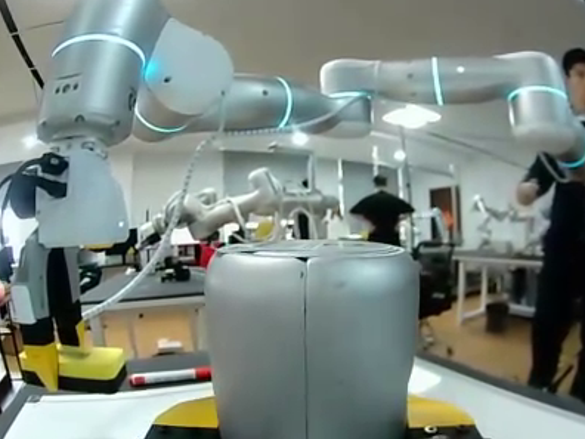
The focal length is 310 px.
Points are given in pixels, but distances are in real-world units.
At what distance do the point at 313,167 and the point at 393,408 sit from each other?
4833 mm

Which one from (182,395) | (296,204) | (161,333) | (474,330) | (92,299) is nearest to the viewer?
(182,395)

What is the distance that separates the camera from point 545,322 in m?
1.034

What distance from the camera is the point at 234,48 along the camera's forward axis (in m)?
2.464

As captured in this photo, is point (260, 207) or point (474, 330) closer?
point (260, 207)

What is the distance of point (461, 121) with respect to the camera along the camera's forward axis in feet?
12.381

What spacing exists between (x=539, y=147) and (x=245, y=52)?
2.679 m

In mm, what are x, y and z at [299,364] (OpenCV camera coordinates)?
(1, 29, 59)

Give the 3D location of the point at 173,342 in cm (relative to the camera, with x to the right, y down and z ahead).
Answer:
(-104.6, 101.7, 241.0)

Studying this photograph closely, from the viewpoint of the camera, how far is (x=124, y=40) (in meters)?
0.212

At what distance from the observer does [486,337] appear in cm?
230.9

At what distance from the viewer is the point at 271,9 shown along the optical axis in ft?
6.495

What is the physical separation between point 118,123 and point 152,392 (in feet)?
1.085

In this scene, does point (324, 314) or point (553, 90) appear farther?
point (553, 90)

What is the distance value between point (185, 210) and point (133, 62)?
1.222 metres

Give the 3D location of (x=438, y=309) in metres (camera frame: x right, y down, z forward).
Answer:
(1.115, 0.672, 2.143)

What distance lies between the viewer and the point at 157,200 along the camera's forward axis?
4.251 m

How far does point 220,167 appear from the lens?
15.165 ft

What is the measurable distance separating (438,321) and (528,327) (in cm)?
102.1

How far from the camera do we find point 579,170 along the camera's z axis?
1.748ft

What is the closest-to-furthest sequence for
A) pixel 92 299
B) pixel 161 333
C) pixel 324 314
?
pixel 324 314 < pixel 92 299 < pixel 161 333

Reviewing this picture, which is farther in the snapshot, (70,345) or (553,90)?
(553,90)

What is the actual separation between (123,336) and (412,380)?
328.8 cm
